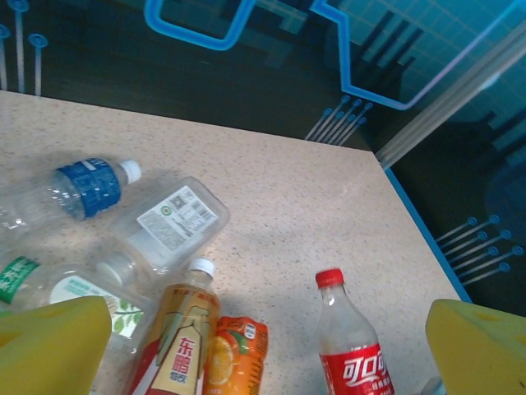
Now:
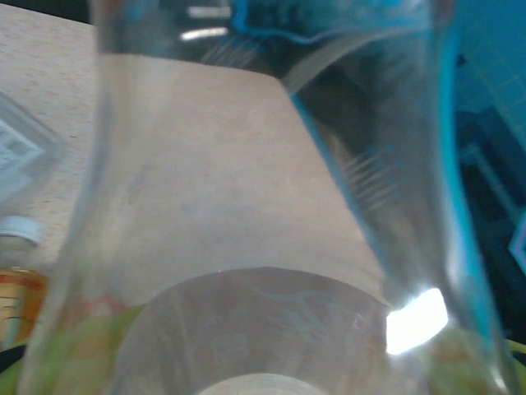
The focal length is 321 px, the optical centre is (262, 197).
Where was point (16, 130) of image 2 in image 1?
[204, 203]
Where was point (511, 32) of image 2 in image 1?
out of view
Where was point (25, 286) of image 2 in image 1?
[211, 304]
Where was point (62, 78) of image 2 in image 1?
[220, 167]
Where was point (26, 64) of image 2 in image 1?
[201, 159]
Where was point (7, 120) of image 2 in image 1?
[200, 197]
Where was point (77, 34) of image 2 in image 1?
[229, 136]
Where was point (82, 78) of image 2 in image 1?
[232, 166]
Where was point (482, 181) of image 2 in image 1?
out of view
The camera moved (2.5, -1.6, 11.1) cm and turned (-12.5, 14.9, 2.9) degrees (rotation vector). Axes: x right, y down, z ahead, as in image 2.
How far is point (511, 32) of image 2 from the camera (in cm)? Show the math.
Match in image 1: out of view, so can't triangulate
Depth by eye ≈ 51.0 cm
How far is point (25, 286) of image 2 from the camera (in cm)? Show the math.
Match in image 1: (211, 304)
Lens distortion: small
Corrected for the turn = (211, 304) rotated by (12.5, -14.9, -2.9) degrees = (128, 240)
Parallax in x = 128 − 25 = 103 px
Pixels from centre = 128 − 262 = -134 px
Depth = (focal length × move right − pixels from centre × move ahead) ÷ parallax = (321 × 2.5 − (-134) × 11.1) ÷ 103 = (802.5 − (-1487.4)) ÷ 103 = 2289.9 ÷ 103 = 22.2 cm
